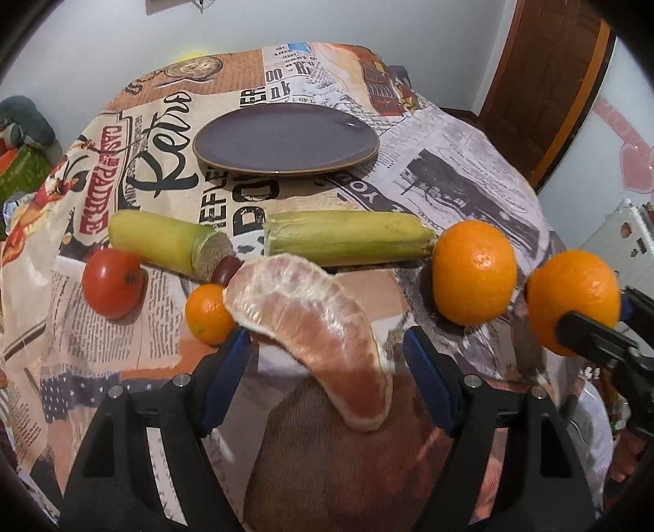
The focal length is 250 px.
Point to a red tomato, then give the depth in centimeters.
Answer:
(113,283), 11.4 centimeters

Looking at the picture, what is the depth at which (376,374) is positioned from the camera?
0.11m

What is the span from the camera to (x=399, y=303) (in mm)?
154

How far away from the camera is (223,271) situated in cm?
14.4

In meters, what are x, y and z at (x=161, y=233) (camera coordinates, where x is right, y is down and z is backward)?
(-0.109, -0.020, -0.139)

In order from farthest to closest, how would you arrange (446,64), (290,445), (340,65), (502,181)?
1. (446,64)
2. (340,65)
3. (502,181)
4. (290,445)

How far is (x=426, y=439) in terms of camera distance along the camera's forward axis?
0.10 m

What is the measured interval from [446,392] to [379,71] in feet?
1.91

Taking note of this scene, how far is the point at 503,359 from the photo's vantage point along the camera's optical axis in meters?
0.14

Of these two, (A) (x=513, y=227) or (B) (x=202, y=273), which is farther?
(A) (x=513, y=227)

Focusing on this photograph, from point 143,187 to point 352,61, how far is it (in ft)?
1.42

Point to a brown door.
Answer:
(552, 82)

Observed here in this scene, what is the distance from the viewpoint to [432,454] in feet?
0.31

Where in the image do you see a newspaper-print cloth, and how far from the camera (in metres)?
[469,163], 0.262 metres

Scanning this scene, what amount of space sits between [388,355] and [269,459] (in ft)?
0.28

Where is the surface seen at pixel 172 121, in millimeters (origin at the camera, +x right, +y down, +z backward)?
(-220, -201, -263)

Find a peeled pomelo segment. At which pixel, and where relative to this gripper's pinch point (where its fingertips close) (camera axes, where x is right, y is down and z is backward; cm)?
(319, 328), offset (-0.4, -0.5, 1.6)

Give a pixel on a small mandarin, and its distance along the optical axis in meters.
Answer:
(206, 313), 0.115 meters

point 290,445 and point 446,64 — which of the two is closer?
point 290,445

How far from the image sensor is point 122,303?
0.12 m

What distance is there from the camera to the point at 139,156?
0.710ft

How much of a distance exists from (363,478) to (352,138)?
0.28 metres

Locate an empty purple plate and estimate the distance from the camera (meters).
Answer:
(286, 143), 0.237 meters
